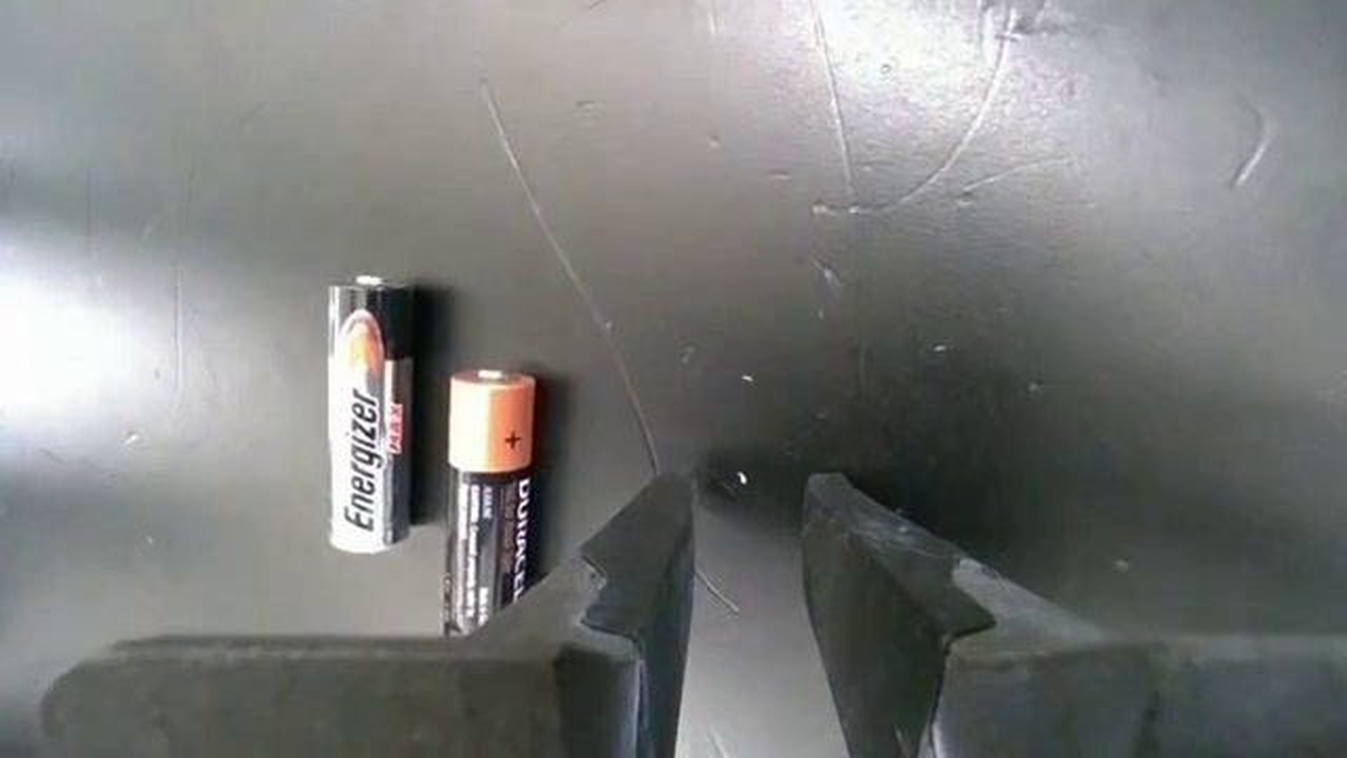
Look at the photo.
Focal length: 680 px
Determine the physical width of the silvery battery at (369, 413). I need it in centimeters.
1.4 cm.

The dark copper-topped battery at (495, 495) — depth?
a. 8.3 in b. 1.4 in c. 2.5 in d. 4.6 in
d.

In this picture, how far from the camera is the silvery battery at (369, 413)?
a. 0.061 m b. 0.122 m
b.

